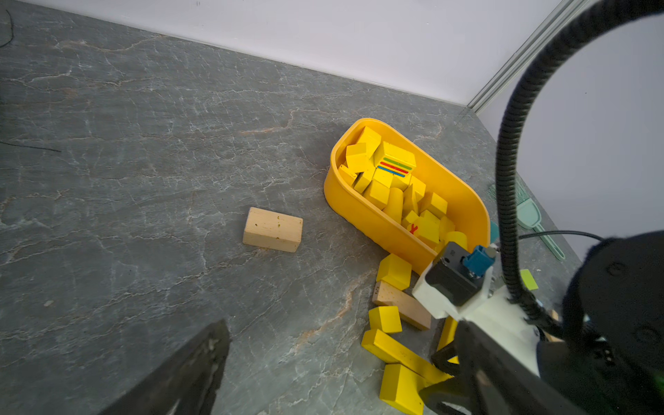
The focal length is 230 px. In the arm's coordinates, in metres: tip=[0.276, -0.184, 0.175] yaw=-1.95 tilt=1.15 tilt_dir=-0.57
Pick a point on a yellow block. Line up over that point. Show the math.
Yellow block: at (384, 316)
Going straight down, the gripper lands at: (267, 366)
Offset right in the image ≈ 0.113 m
Offset up in the image ≈ 0.043 m
Image right, in the arm's axes = (cos(yaw), sin(yaw)) = (cos(-1.95), sin(-1.95)) = (-0.370, -0.929)
Image up, in the arm's axes = (-sin(yaw), cos(yaw)) = (0.929, -0.370)
Move = offset right × image right + offset up × image up = 0.113 × (-0.370, -0.929) + 0.043 × (0.929, -0.370) = (-0.002, -0.121) m
New position = tip + move = (0.276, -0.184) + (-0.002, -0.121) = (0.274, -0.305) m
Distance to move = √((-0.002)² + (-0.121)²) = 0.121 m
Lined up to begin with (within 0.02 m)? 0.121 ≥ 0.02, so no
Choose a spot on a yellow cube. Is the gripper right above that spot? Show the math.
Yellow cube: at (395, 268)
Going straight down, the gripper lands at: (267, 366)
Offset right in the image ≈ 0.134 m
Offset up in the image ≈ 0.095 m
Image right, in the arm's axes = (cos(yaw), sin(yaw)) = (cos(-1.95), sin(-1.95)) = (-0.370, -0.929)
Image up, in the arm's axes = (-sin(yaw), cos(yaw)) = (0.929, -0.370)
Move = offset right × image right + offset up × image up = 0.134 × (-0.370, -0.929) + 0.095 × (0.929, -0.370) = (0.039, -0.160) m
New position = tip + move = (0.276, -0.184) + (0.039, -0.160) = (0.315, -0.344) m
Distance to move = √(0.039² + (-0.160)²) = 0.165 m
Lined up (within 0.02 m)? 0.165 ≥ 0.02, so no
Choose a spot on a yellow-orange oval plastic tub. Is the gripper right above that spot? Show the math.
Yellow-orange oval plastic tub: at (467, 211)
Going straight down, the gripper lands at: (267, 366)
Offset right in the image ≈ 0.277 m
Offset up in the image ≈ 0.200 m
Image right, in the arm's axes = (cos(yaw), sin(yaw)) = (cos(-1.95), sin(-1.95)) = (-0.370, -0.929)
Image up, in the arm's axes = (-sin(yaw), cos(yaw)) = (0.929, -0.370)
Move = offset right × image right + offset up × image up = 0.277 × (-0.370, -0.929) + 0.200 × (0.929, -0.370) = (0.083, -0.331) m
New position = tip + move = (0.276, -0.184) + (0.083, -0.331) = (0.359, -0.515) m
Distance to move = √(0.083² + (-0.331)²) = 0.341 m
Lined up (within 0.02 m)? 0.341 ≥ 0.02, so no
